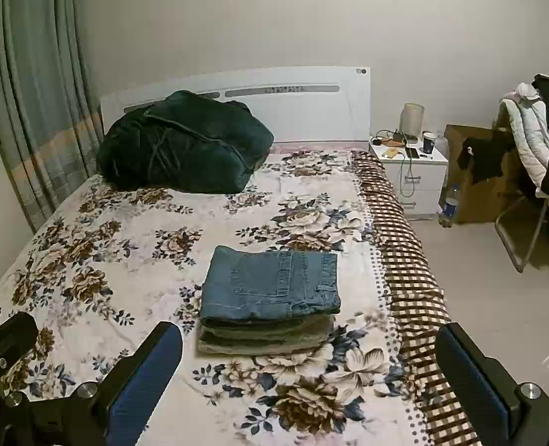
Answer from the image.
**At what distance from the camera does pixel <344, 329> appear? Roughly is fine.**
Approx. 95 cm

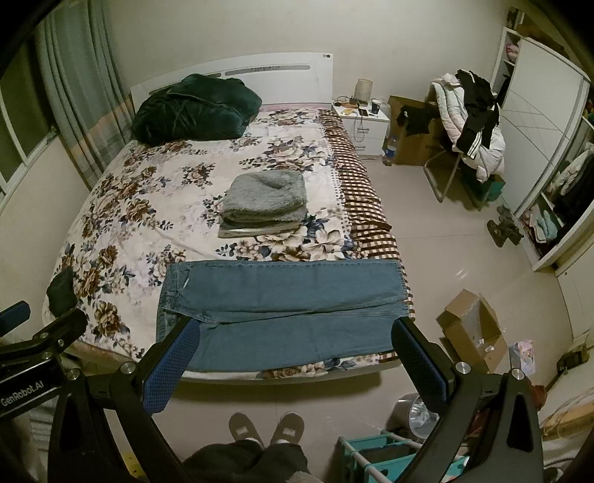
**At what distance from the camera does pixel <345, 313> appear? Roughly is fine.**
Approx. 91 cm

